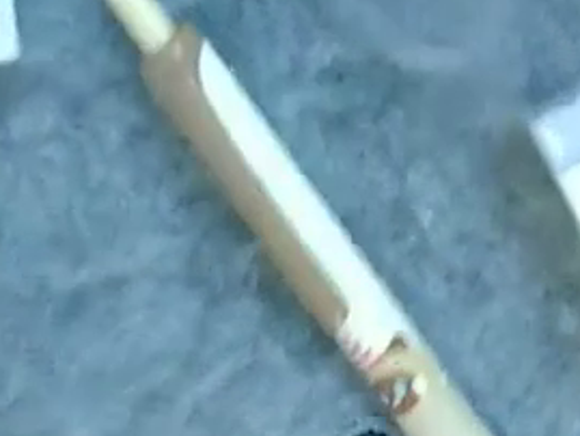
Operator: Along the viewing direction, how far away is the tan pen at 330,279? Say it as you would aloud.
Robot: six inches
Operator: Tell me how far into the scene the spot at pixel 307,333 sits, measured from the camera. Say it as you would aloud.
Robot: six inches
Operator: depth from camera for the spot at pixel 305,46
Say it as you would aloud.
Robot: six inches
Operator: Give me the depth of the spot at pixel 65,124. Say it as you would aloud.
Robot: six inches
